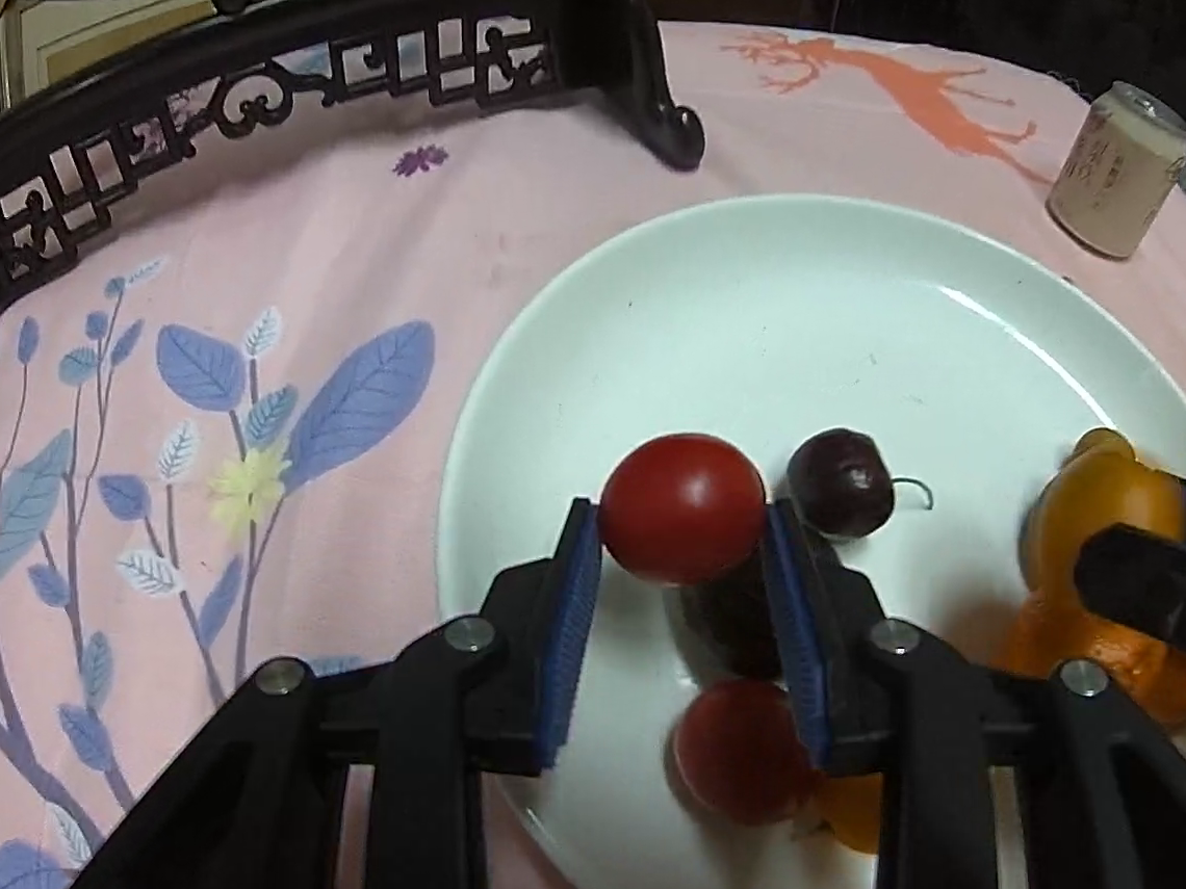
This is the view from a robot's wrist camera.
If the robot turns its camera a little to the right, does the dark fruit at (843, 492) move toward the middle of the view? yes
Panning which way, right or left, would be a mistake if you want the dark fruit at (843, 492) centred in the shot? left
